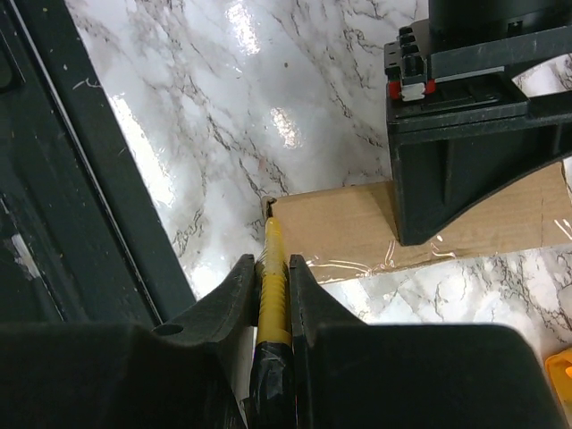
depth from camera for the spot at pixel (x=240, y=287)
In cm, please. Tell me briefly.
It's roughly 10.5 cm from the lens.
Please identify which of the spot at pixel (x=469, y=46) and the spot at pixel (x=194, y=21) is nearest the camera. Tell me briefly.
Pretty sure it's the spot at pixel (x=469, y=46).
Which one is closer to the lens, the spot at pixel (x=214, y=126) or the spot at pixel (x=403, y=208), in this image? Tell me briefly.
The spot at pixel (x=403, y=208) is in front.
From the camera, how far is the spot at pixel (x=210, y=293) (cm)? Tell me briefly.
Somewhere near 10.1 cm.
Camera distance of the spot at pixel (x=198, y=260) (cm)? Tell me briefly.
Roughly 28.5 cm.
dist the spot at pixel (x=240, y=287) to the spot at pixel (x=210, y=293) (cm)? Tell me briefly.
0.9 cm
